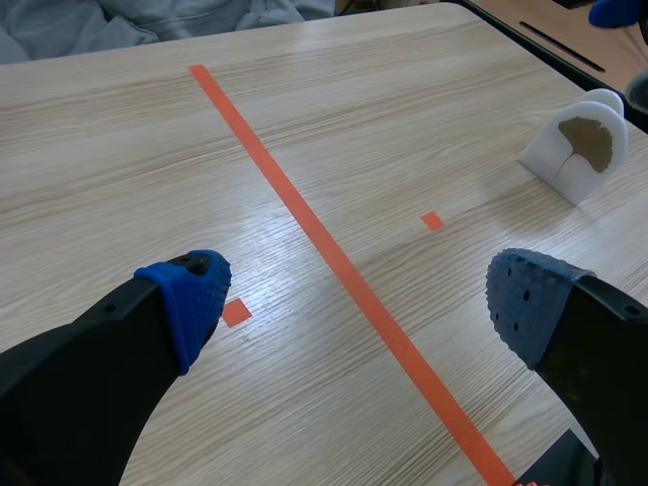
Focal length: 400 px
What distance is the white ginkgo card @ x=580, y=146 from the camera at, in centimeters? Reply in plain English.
Looking through the camera, the white ginkgo card @ x=580, y=146 is about 42.6 centimeters away.
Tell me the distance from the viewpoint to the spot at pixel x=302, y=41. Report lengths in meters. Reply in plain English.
The distance between the lens and the spot at pixel x=302, y=41 is 0.571 meters.
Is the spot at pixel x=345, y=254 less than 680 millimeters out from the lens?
yep
